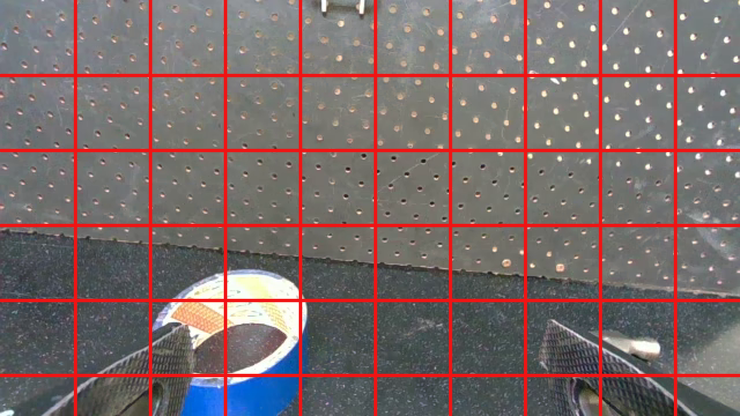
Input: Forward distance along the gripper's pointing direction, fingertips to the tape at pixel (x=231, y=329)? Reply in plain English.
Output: Still 133 mm.
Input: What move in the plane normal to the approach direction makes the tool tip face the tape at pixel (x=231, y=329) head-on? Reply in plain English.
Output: Slide 106 mm left and 140 mm down.
